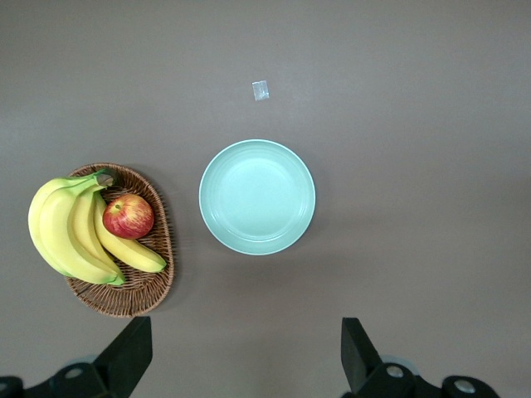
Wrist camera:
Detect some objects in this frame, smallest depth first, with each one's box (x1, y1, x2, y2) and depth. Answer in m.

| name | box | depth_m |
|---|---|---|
| yellow banana | [28, 175, 92, 276] | 0.477 |
| yellow banana | [40, 172, 124, 285] | 0.477 |
| red apple | [103, 194, 154, 240] | 0.505 |
| yellow banana | [71, 185, 124, 280] | 0.513 |
| clear tape piece | [252, 80, 270, 101] | 0.542 |
| yellow banana | [94, 192, 167, 273] | 0.544 |
| turquoise plate | [199, 139, 315, 255] | 0.564 |
| brown wicker basket | [66, 163, 175, 318] | 0.596 |

